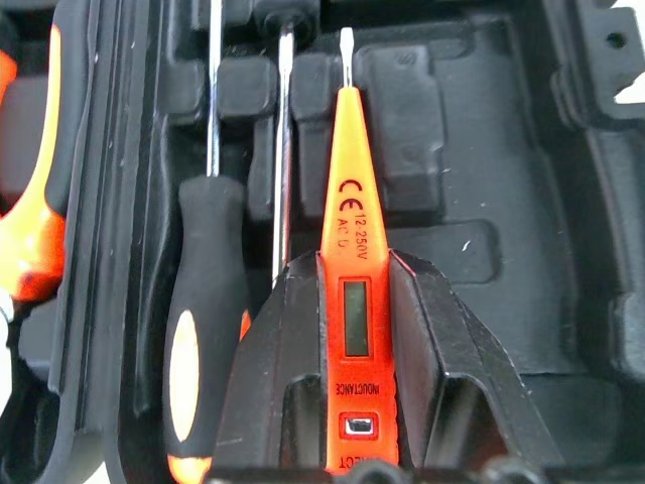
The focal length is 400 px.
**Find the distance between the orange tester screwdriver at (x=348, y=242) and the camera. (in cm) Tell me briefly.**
9.2 centimeters, roughly.

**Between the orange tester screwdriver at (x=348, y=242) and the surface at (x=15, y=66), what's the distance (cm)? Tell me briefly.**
Somewhere around 12.7 centimeters.

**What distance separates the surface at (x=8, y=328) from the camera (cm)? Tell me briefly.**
10.3 centimeters, roughly.

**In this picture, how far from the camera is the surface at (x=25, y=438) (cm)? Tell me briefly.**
The surface at (x=25, y=438) sits about 10.3 centimeters away.

